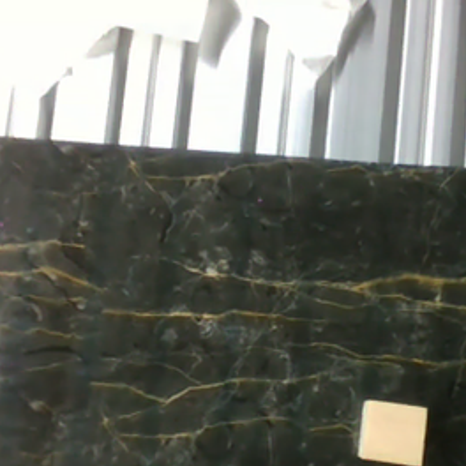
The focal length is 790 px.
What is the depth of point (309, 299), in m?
0.45
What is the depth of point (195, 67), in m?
0.47
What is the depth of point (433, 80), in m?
0.46
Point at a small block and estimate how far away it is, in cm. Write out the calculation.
Pixel: (392, 422)
Endpoints: (360, 429), (424, 437)
Size in the image = √((424 - 360)² + (437 - 429)²) = 64 px
Real size ≈ 3.3 cm
Distance from the camera = focal length × real size / size in the image = 790 × 3.3 / 64 = 40.7 cm
